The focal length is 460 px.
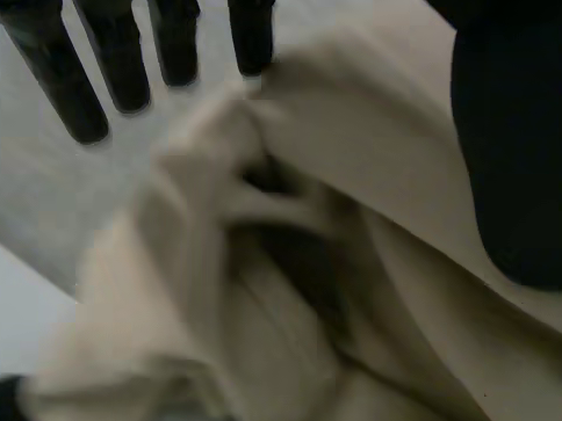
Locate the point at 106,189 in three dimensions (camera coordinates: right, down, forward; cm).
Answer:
(-21.0, -2.5, 54.1)

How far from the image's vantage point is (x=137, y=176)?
1.803 ft

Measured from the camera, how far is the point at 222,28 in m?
0.540

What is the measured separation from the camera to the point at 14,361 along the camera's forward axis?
420mm

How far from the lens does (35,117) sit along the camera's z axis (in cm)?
49.8

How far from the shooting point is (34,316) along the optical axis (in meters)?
0.473

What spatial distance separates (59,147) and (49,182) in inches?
1.68

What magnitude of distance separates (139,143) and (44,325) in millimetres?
232

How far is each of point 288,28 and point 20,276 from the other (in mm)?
431

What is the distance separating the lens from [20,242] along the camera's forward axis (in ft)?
1.715

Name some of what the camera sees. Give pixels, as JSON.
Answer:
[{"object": "beige cloth", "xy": [273, 335]}]

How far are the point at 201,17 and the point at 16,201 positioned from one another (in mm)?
300

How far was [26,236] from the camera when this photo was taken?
20.58 inches

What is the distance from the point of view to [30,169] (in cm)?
50.9

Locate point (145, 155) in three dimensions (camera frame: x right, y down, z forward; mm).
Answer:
(-163, -66, 547)
